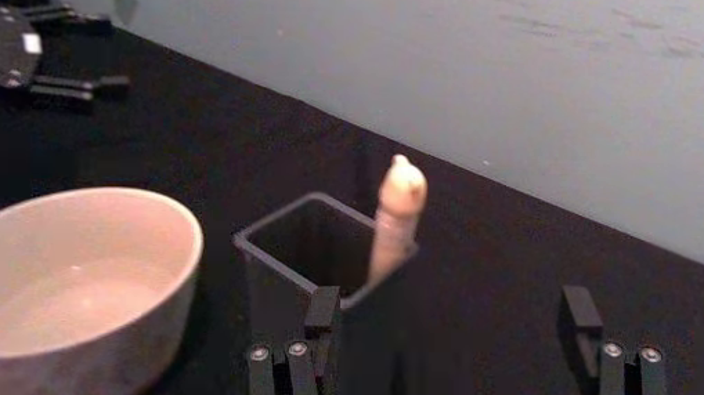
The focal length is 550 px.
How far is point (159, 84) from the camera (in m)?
0.663
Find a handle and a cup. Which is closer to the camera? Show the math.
Handle: at (397, 221), depth ≈ 21.5 cm
Cup: at (112, 354), depth ≈ 25.1 cm
Comparison: 21.5 < 25.1
Closer to the camera: handle
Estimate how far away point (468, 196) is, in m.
0.500
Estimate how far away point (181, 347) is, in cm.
32.3
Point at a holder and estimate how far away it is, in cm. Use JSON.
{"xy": [298, 257], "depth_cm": 26.4}
